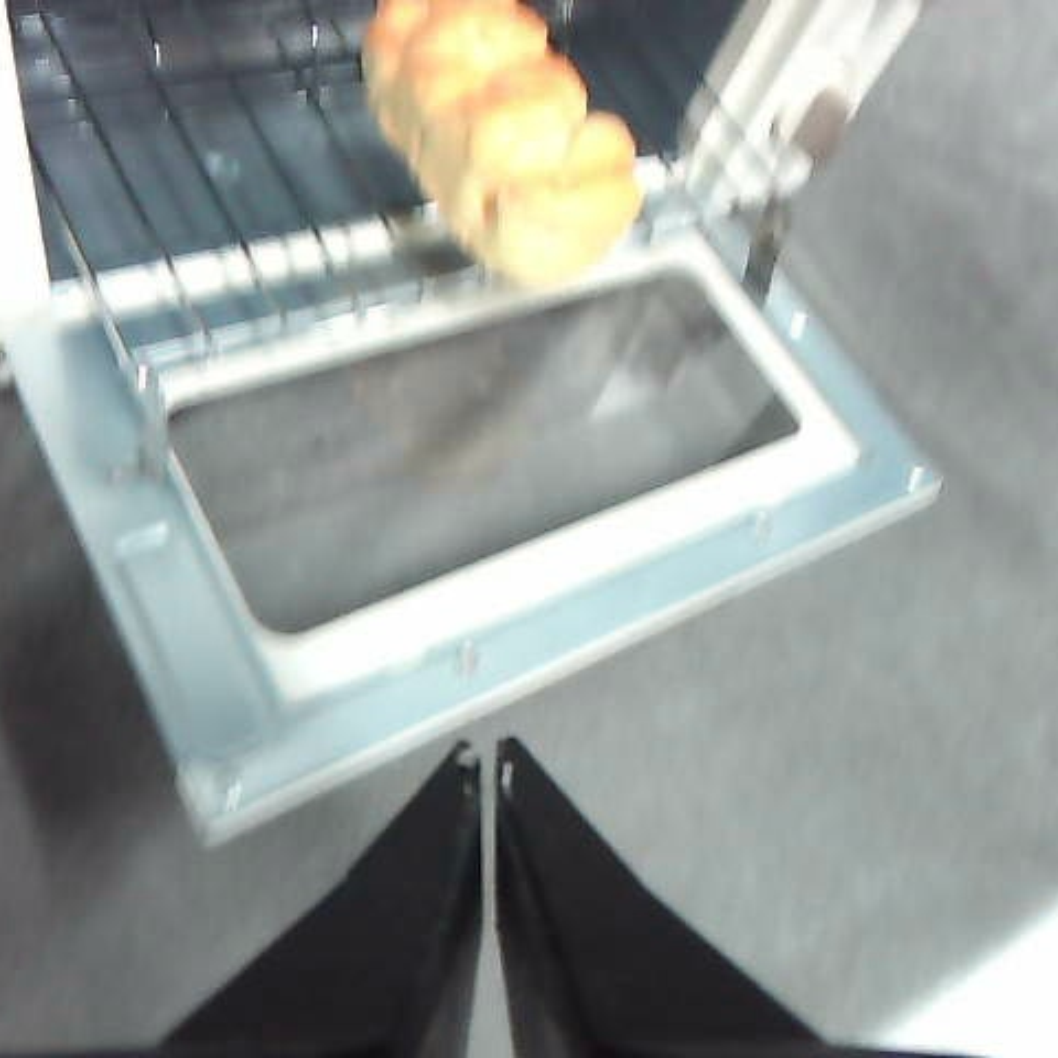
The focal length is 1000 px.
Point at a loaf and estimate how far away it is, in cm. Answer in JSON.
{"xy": [530, 175], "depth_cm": 29.8}
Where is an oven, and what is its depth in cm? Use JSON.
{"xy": [378, 483], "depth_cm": 36.6}
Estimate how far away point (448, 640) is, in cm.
29.9
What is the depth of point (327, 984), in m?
0.07
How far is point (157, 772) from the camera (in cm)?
29.8
